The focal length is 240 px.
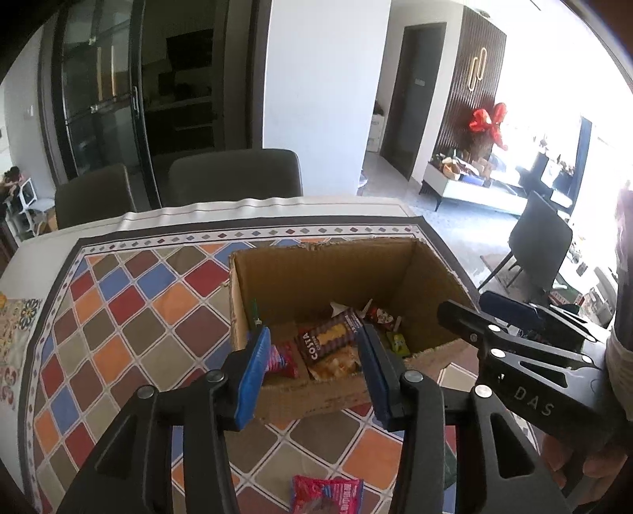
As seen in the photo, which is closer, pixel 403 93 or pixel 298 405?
pixel 298 405

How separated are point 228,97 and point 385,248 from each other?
4.509ft

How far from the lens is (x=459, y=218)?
2.162 meters

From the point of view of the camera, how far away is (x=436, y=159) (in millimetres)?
2043

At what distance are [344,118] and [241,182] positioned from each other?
2.873 ft

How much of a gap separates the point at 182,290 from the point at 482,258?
7.142ft

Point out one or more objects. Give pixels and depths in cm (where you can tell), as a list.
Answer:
- pink packet (283,358): 28.2 cm
- patterned tablecloth (131,316): 32.1 cm
- cardboard box (336,272): 29.0 cm
- red-pink packet (326,492)

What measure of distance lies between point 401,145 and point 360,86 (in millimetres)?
2179

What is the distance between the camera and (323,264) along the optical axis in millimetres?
275

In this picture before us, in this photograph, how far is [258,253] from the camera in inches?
9.56

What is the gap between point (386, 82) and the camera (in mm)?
2590

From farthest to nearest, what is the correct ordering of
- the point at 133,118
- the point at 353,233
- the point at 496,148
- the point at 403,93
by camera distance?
1. the point at 403,93
2. the point at 496,148
3. the point at 133,118
4. the point at 353,233

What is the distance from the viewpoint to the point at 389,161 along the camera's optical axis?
121.95 inches

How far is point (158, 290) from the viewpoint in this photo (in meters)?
0.367

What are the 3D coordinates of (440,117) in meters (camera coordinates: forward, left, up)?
(1.839, -1.265, 1.516)

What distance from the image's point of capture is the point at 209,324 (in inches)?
13.29

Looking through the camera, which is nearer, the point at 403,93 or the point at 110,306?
the point at 110,306

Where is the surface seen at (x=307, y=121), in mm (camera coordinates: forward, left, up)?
(1117, 31, 778)
